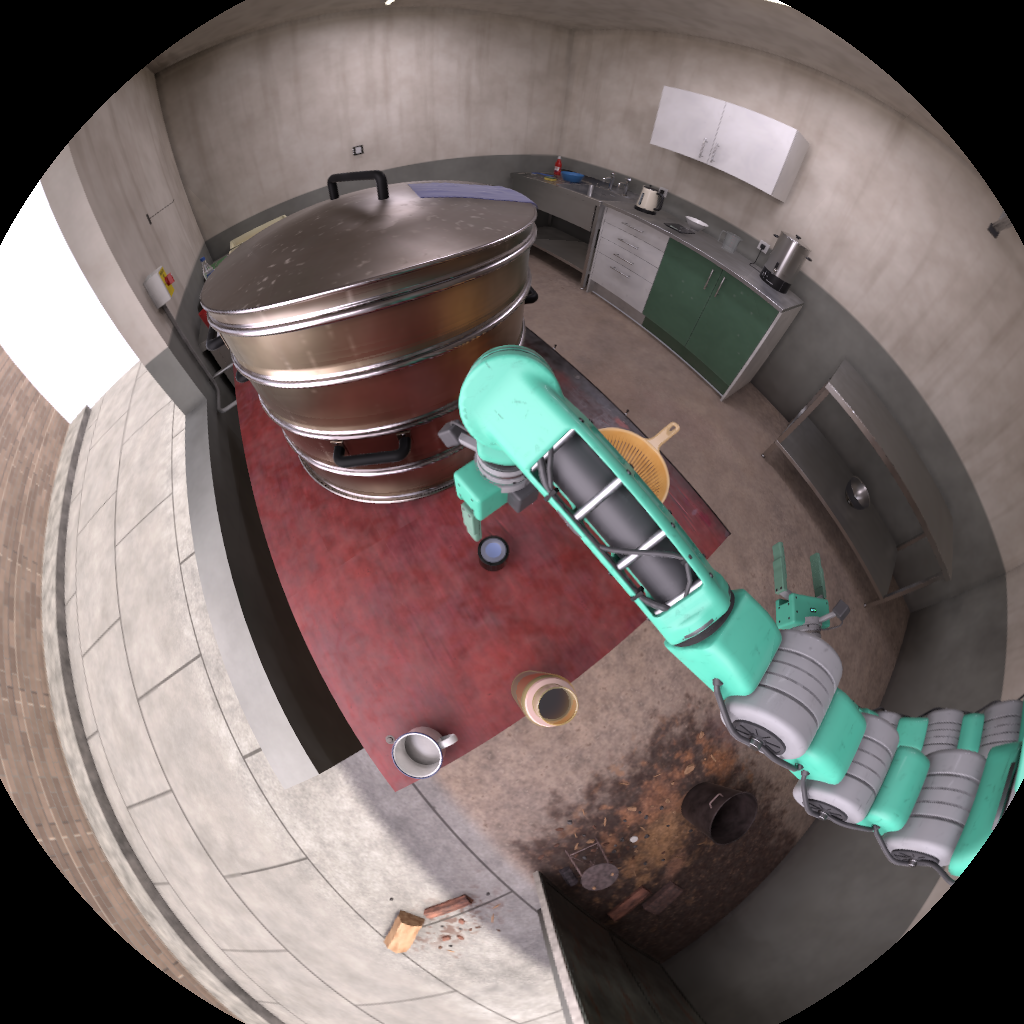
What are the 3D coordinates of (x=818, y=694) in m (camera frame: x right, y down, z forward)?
(0.252, 0.150, 0.179)

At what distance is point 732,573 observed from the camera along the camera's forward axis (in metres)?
1.628

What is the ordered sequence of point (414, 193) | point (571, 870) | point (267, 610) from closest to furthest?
point (414, 193) → point (267, 610) → point (571, 870)

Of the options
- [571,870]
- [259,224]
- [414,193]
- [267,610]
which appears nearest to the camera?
[414,193]

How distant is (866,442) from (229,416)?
12.996ft

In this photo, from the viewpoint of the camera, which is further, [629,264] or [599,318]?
[599,318]

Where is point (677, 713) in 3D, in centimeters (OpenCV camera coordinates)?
(77.8, 94.7, 131.8)

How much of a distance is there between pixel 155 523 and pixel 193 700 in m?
1.262

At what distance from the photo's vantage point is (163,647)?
1199 millimetres

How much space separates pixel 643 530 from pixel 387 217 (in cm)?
52.1

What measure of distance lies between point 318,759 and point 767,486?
2.639 meters

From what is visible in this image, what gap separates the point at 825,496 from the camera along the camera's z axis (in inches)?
65.78

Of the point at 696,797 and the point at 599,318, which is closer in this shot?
the point at 696,797

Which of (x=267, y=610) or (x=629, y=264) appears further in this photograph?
(x=629, y=264)

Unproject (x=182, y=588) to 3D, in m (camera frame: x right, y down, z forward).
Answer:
(-1.950, 0.453, 1.367)

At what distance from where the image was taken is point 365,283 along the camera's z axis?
303 mm

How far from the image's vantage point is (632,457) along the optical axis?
30.74 inches

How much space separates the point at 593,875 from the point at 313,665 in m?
1.310

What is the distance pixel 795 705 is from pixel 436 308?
56.3 cm

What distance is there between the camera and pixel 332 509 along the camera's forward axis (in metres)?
0.731

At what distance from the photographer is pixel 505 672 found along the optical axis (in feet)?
2.014

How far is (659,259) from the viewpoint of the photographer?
6.167 ft

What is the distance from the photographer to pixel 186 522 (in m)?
1.536
